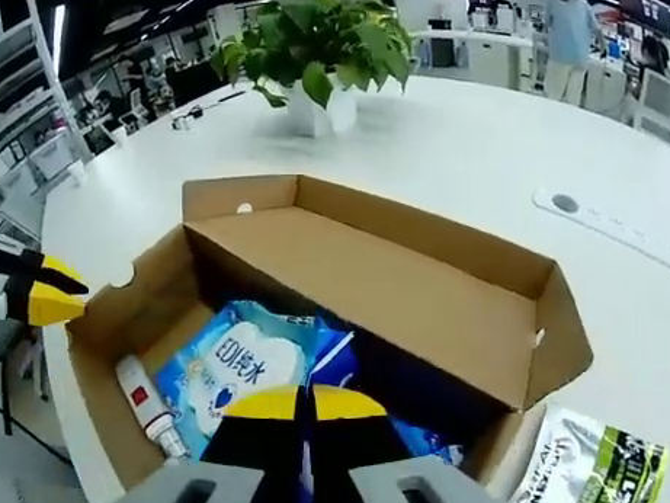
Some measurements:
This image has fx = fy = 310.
Question: How far away from the viewer does the surface at (64, 310) sit? A rough figure will do. Tell me briefly.
Answer: Maybe 0.15 m.

Question: How far away from the viewer does the small tube at (140, 401) sit? A rough figure will do. Tell me briefly.
Answer: Maybe 0.19 m.

Question: How far away from the viewer does the surface at (137, 25) sit? A rough figure will do. Tell me briefly.
Answer: Maybe 3.82 m.

Question: How far away from the viewer does the surface at (468, 458) sit? A rough figure will do. Tell me briefly.
Answer: Maybe 0.12 m.

Question: How far away from the viewer does the surface at (63, 307) sit? A rough figure will do. Tell me briefly.
Answer: Maybe 0.15 m.

Question: How far away from the viewer does the surface at (225, 253) sit? A rough figure will do. Tell me briefly.
Answer: Maybe 0.22 m.

Question: Please determine how far apart the small tube at (140, 401) and the surface at (160, 58) are. A rough figure will do. Tell me briefly.
Answer: About 6.69 m, straight-line.

Question: Which would the camera see as farther away: the surface at (160, 58) or the surface at (317, 391)? Tell me briefly.
Answer: That's the surface at (160, 58).

